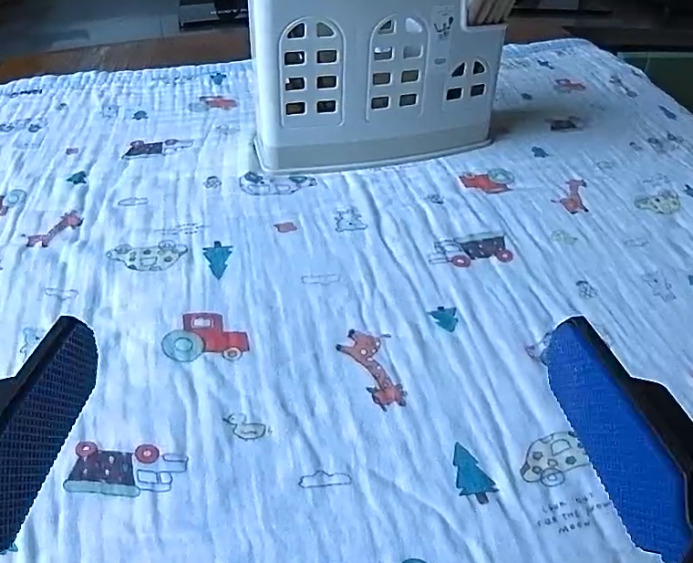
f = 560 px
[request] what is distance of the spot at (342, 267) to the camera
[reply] That's 13.3 in.
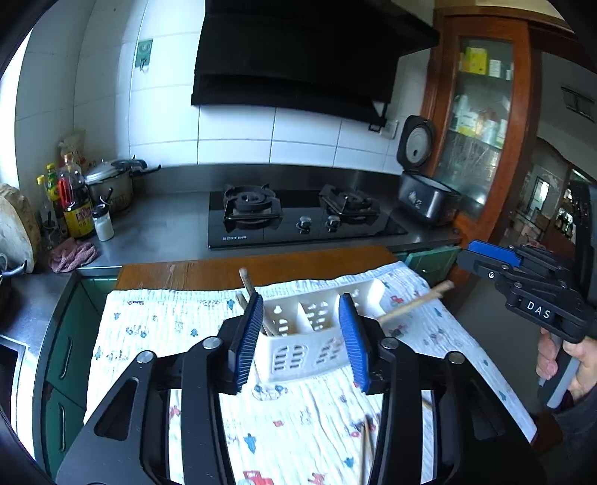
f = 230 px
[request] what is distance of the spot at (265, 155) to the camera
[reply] That's 38.9 in.
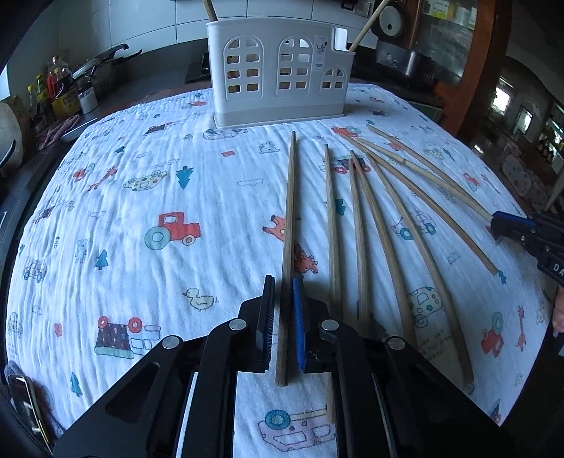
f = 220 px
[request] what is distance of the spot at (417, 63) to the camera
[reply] That's 24.2 in.
